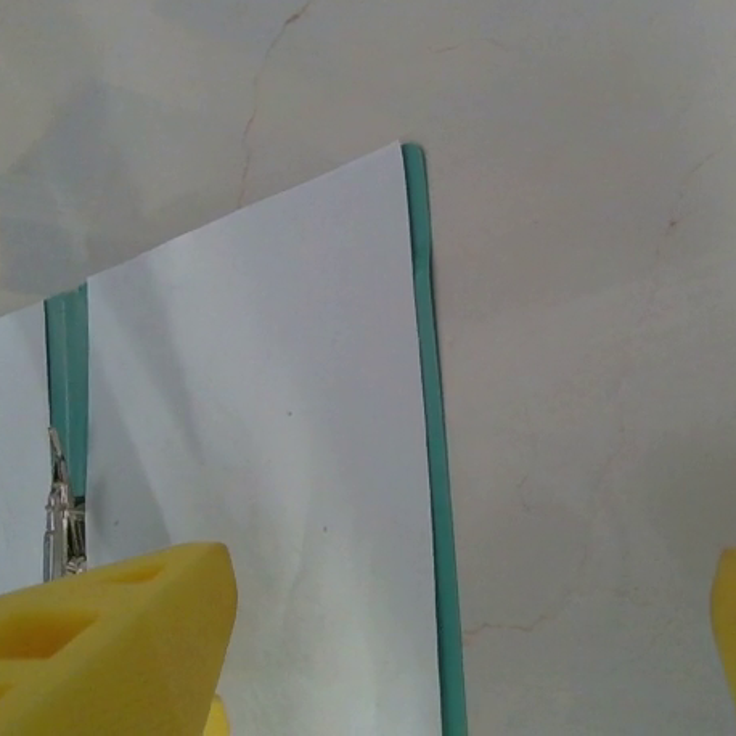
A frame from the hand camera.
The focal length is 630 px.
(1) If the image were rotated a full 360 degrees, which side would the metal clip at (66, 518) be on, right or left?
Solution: Left.
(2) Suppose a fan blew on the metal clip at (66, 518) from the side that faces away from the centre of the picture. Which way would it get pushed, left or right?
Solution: Right.
